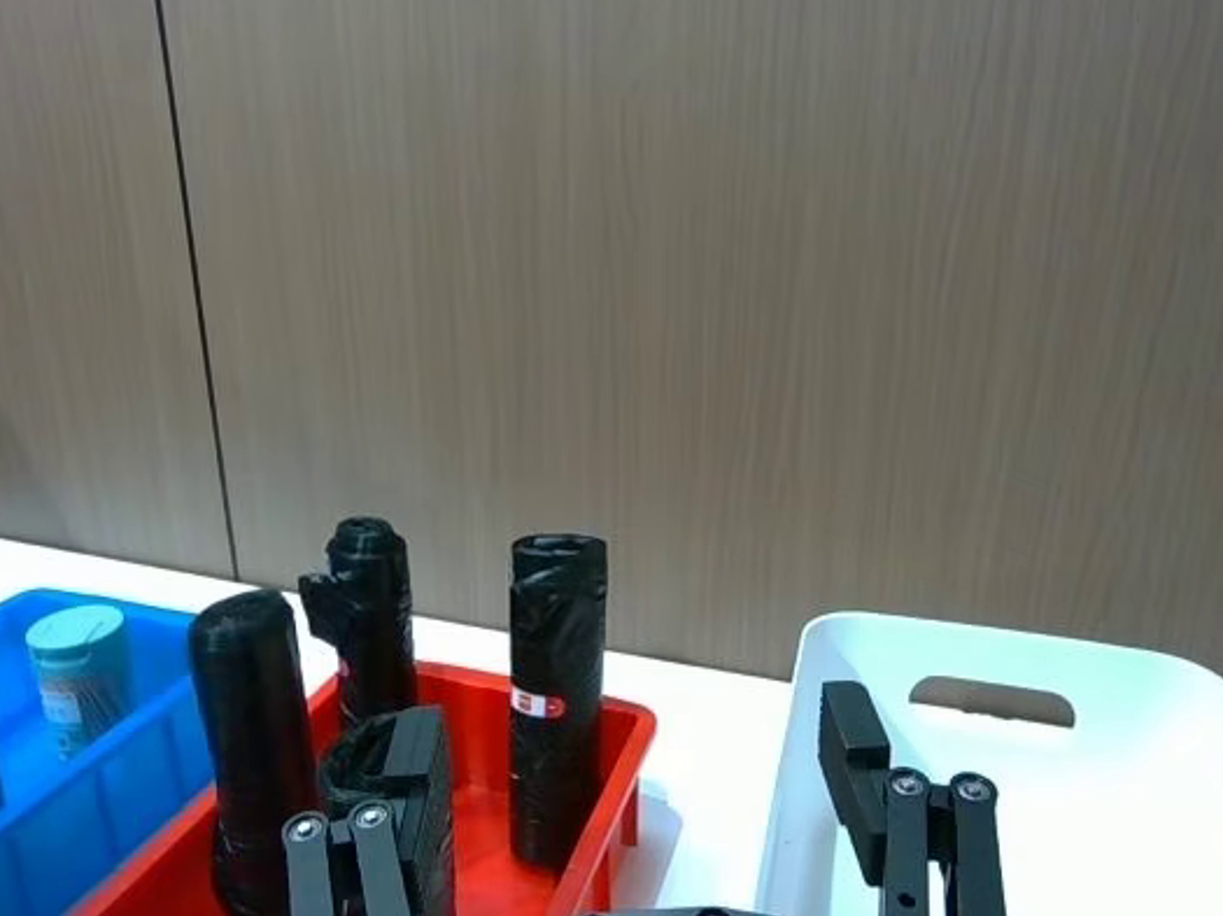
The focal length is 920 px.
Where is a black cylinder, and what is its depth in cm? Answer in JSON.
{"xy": [557, 586], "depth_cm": 41.4}
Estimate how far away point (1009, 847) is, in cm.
45.6
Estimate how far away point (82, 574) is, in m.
0.746
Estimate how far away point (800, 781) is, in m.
0.429
